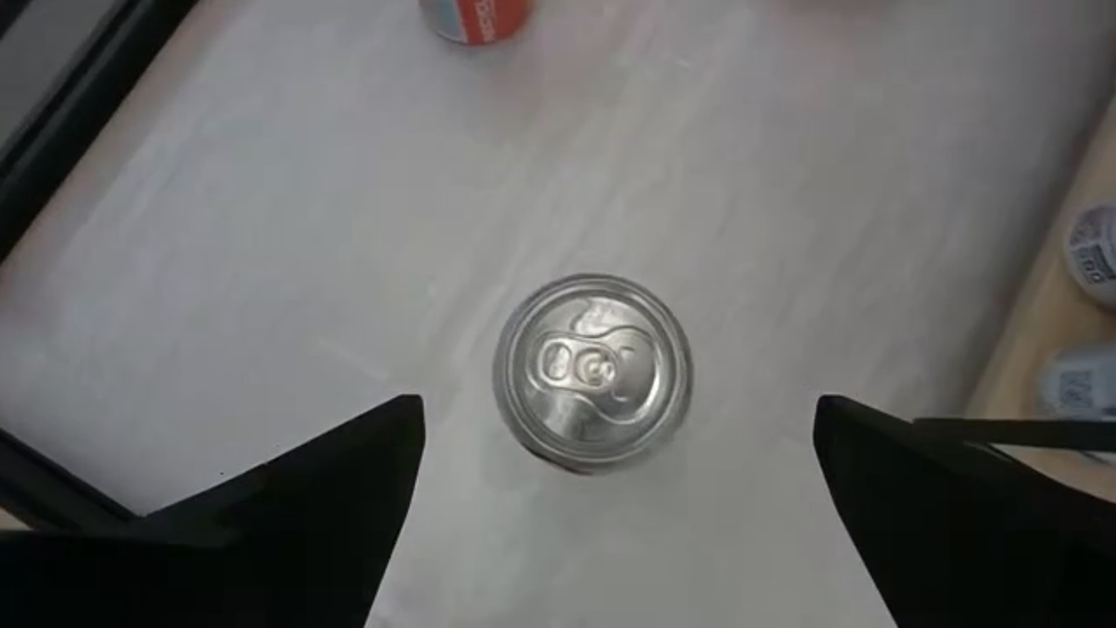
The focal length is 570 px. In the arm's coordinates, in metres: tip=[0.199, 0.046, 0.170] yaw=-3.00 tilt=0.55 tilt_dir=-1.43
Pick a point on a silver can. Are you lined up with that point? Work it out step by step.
Silver can: at (590, 368)
Where the gripper would land: (598, 423)
Error right in the image: about -0.002 m
Error up in the image: about 0.015 m
Image right, in the arm's axes = (cos(yaw), sin(yaw)) = (cos(-3.00), sin(-3.00)) = (-0.990, -0.141)
Image up, in the arm's axes = (-sin(yaw), cos(yaw)) = (0.141, -0.990)
Move = error right * image right + error up * image up = -0.002 * (-0.990, -0.141) + 0.015 * (0.141, -0.990) = (0.004, -0.015) m
Target = tip + move = (0.199, 0.046) + (0.004, -0.015) = (0.203, 0.031) m
Distance to move = sqrt(0.004^2 + (-0.015)^2) = 0.016 m
Lined up (within 0.02 m)? 0.016 < 0.02, so yes
